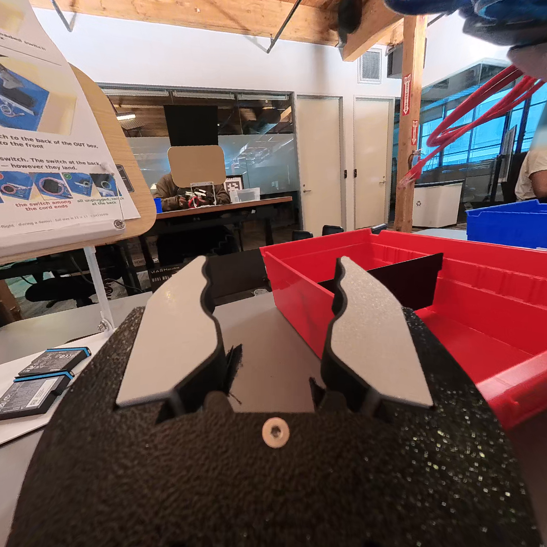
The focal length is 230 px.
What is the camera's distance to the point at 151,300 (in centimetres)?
9.1

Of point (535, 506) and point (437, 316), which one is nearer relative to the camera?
point (535, 506)

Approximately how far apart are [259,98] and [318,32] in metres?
1.334

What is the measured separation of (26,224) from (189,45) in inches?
163.80

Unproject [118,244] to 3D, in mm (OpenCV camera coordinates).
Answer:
(-964, -178, 1428)

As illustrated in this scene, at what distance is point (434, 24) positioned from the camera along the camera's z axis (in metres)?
3.608

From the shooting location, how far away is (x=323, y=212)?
4.561 m

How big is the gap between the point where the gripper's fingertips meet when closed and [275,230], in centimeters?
432.5

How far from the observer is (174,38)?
2.951 metres

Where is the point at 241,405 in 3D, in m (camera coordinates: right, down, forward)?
(-0.029, 0.121, 0.211)

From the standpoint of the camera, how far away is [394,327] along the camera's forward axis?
0.265ft

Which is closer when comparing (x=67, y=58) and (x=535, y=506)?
(x=535, y=506)

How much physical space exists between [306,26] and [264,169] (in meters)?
2.103

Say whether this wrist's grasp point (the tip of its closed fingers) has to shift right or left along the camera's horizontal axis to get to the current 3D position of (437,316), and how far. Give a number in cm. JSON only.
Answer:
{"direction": "right", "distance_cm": 21.9}

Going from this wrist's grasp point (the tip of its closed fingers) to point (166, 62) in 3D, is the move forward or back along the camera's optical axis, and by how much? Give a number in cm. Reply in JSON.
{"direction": "forward", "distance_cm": 284.4}

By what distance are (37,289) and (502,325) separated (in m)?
2.340

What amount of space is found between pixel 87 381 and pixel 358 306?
0.090 m

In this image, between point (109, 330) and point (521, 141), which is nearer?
point (109, 330)

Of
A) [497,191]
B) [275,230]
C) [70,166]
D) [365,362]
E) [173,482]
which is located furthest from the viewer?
[275,230]

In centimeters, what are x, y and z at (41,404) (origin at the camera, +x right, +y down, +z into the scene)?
(-22.1, 12.5, 21.9)

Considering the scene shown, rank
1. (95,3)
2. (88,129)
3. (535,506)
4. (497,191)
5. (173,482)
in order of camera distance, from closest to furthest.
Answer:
(173,482), (535,506), (88,129), (497,191), (95,3)

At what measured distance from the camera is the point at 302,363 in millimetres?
255

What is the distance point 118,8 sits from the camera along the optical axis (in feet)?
8.678

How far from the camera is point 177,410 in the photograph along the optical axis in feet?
0.207

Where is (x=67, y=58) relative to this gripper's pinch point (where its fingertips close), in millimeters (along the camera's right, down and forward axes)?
(-2356, -2454, 2486)

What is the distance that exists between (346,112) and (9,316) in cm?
533.1

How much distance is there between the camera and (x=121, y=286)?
6.327 feet
